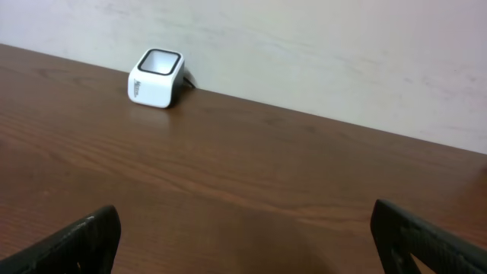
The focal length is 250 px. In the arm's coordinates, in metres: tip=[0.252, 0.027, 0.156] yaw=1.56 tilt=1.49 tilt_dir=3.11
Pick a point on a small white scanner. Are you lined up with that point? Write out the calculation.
Small white scanner: at (156, 78)
Going straight down, the gripper lands: below the picture
Offset right in the picture ≈ -0.154 m
Offset up in the picture ≈ 0.406 m
Picture right, in the arm's axes = (cos(yaw), sin(yaw)) = (cos(1.56), sin(1.56)) = (0.011, 1.000)
Picture up, in the arm's axes = (-sin(yaw), cos(yaw)) = (-1.000, 0.011)
Move = offset right × picture right + offset up × picture up = -0.154 × (0.011, 1.000) + 0.406 × (-1.000, 0.011) = (-0.408, -0.150) m
Goal = tip + move = (0.252, 0.027) + (-0.408, -0.150) = (-0.156, -0.123) m
Distance to move = √((-0.408)² + (-0.150)²) = 0.435 m
Lined up (within 0.02 m)? 0.435 ≥ 0.02, so no
